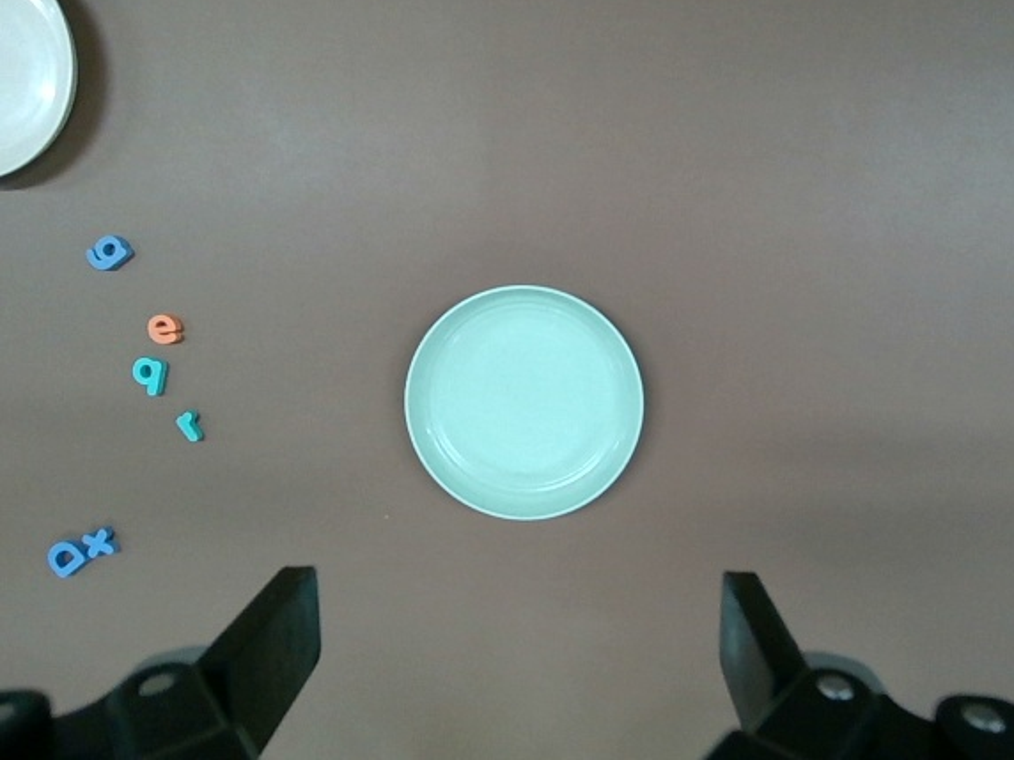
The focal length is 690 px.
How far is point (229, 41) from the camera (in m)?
0.569
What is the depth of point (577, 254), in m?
0.579
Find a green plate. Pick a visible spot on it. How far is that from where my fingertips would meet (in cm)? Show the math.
Where the fingertips would meet: at (526, 587), depth ≈ 16.4 cm
Green plate: at (525, 380), depth ≈ 58.9 cm
Ahead = object depth - fingertip depth = 58.9 - 16.4 = 42.5 cm
Right of the fingertips ≈ -2.9 cm
Down from the fingertips ≈ -2.3 cm
Straight-line distance = √(ahead² + right² + down²) = √(42.5² + (-2.9)² + (-2.3)²) = 42.7 cm
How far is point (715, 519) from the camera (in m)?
0.601
